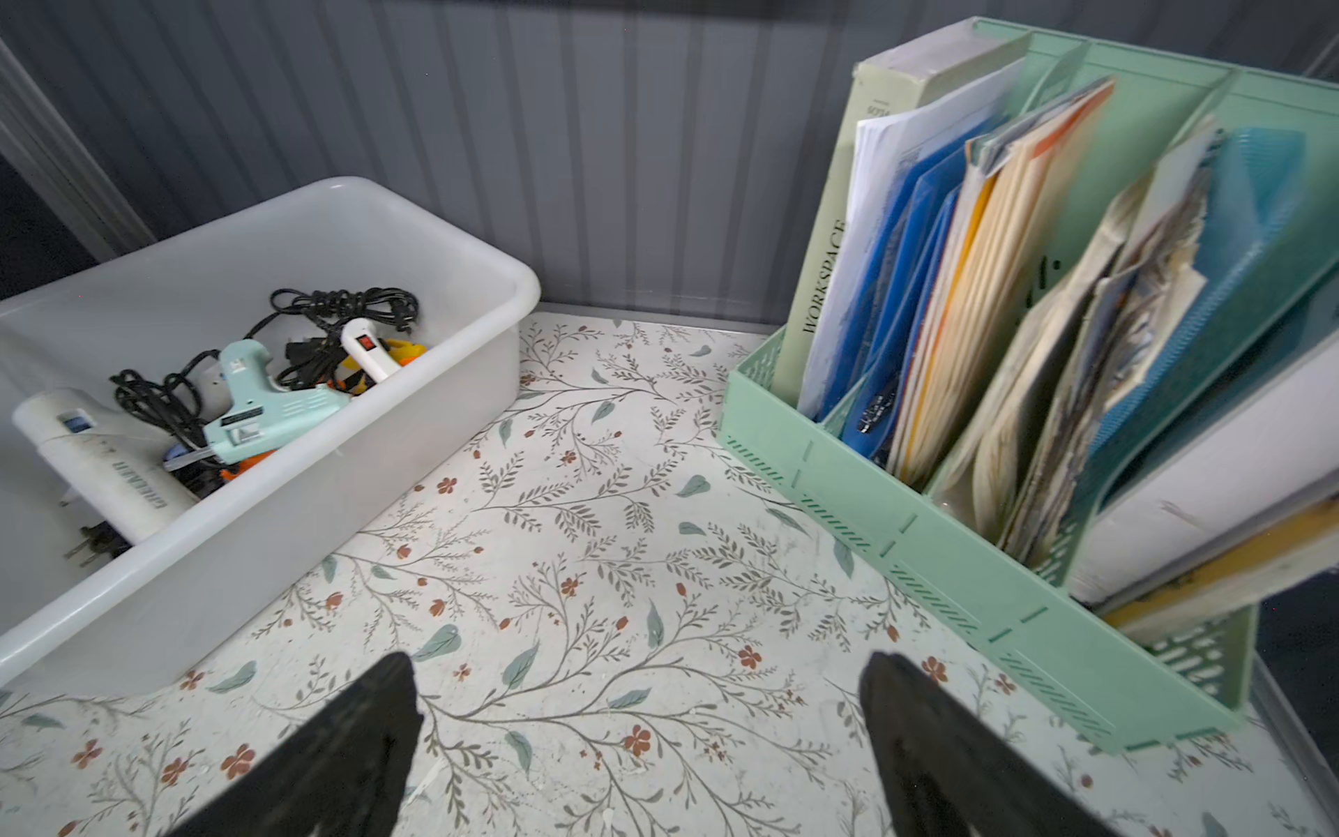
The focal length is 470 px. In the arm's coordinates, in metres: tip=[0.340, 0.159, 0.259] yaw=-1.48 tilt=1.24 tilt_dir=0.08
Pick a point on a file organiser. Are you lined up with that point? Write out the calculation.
File organiser: pixel (1137, 695)
Going straight down, the gripper lands at: (644, 824)
Gap right in the picture ≈ 0.278 m
Gap up in the picture ≈ 0.049 m
Picture right, in the arm's axes = (cos(yaw), sin(yaw)) = (cos(-1.48), sin(-1.48)) = (0.091, -0.996)
Picture up, in the arm's axes = (-sin(yaw), cos(yaw)) = (0.996, 0.091)
Move = gap right · picture right + gap up · picture up = 0.278 · (0.091, -0.996) + 0.049 · (0.996, 0.091) = (0.074, -0.272) m
Target = tip + move = (0.340, 0.159) + (0.074, -0.272) = (0.414, -0.113) m
Length of the move = √(0.074² + (-0.272)²) = 0.282 m
Lined up (within 0.02 m)? 0.282 ≥ 0.02, so no
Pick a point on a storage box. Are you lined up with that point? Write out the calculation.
Storage box: pixel (104, 632)
Going straight down, the gripper lands at: (644, 824)
Gap right in the picture ≈ -0.288 m
Gap up in the picture ≈ 0.063 m
Picture right, in the arm's axes = (cos(yaw), sin(yaw)) = (cos(-1.48), sin(-1.48)) = (0.091, -0.996)
Picture up, in the arm's axes = (-sin(yaw), cos(yaw)) = (0.996, 0.091)
Move = gap right · picture right + gap up · picture up = -0.288 · (0.091, -0.996) + 0.063 · (0.996, 0.091) = (0.037, 0.293) m
Target = tip + move = (0.340, 0.159) + (0.037, 0.293) = (0.377, 0.452) m
Length of the move = √(0.037² + 0.293²) = 0.295 m
Lined up (within 0.02 m)? 0.295 ≥ 0.02, so no
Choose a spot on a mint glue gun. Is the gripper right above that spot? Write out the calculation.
Mint glue gun: pixel (272, 413)
Going straight down, the gripper lands at: (644, 824)
Gap right in the picture ≈ -0.301 m
Gap up in the picture ≈ 0.229 m
Picture right, in the arm's axes = (cos(yaw), sin(yaw)) = (cos(-1.48), sin(-1.48)) = (0.091, -0.996)
Picture up, in the arm's axes = (-sin(yaw), cos(yaw)) = (0.996, 0.091)
Move = gap right · picture right + gap up · picture up = -0.301 · (0.091, -0.996) + 0.229 · (0.996, 0.091) = (0.201, 0.321) m
Target = tip + move = (0.340, 0.159) + (0.201, 0.321) = (0.541, 0.480) m
Length of the move = √(0.201² + 0.321²) = 0.379 m
Lined up (within 0.02 m)? 0.379 ≥ 0.02, so no
